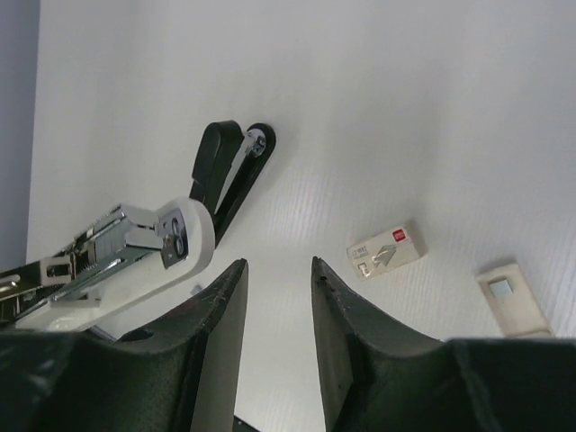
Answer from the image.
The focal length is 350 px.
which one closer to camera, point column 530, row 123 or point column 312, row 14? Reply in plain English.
Point column 530, row 123, I think.
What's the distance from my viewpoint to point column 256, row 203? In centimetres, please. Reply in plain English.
About 36.9 centimetres.
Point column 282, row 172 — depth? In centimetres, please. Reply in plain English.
I'd say 35.1 centimetres.
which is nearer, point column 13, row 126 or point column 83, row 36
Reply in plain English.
The nearer one is point column 83, row 36.
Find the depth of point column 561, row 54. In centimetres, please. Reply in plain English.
About 23.3 centimetres from the camera.
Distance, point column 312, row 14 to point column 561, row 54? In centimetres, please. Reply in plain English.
About 20.2 centimetres.
